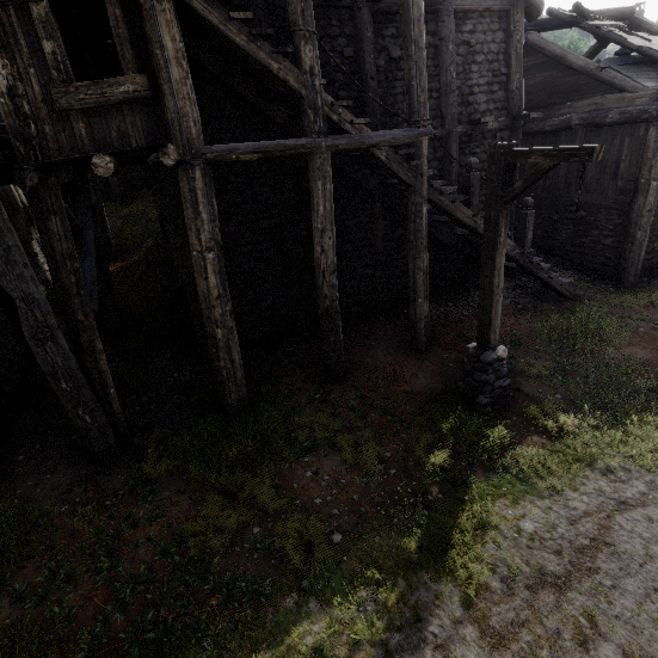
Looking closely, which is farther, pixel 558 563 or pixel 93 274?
pixel 93 274

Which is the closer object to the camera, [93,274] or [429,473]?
[429,473]

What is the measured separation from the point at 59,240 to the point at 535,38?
1595 centimetres

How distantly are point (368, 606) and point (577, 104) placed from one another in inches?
605

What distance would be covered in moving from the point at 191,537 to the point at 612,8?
2099cm

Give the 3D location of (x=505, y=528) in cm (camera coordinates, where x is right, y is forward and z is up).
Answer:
(233, 534, -265)

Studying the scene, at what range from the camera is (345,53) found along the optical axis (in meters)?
8.63

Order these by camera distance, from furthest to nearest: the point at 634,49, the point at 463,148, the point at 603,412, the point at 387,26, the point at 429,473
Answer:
the point at 634,49 > the point at 463,148 > the point at 387,26 > the point at 603,412 > the point at 429,473

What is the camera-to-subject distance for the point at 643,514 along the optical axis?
17.8 feet

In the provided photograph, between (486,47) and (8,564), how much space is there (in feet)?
47.7

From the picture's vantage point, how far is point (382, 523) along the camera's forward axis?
212 inches

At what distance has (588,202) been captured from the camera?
1295cm

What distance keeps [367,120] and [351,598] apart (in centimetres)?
747

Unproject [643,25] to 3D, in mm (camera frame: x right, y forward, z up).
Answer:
(11486, 14280, 11171)

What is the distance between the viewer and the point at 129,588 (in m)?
4.71

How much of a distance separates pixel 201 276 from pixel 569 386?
25.4 feet

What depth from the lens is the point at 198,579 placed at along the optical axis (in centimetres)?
482

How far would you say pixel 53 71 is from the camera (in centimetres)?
503

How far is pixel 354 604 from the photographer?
14.8 ft

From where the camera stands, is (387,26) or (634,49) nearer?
(387,26)

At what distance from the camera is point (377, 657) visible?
4021 mm

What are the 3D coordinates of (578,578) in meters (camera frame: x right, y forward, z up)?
(2.87, 4.71, -2.88)

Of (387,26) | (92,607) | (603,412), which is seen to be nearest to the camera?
(92,607)
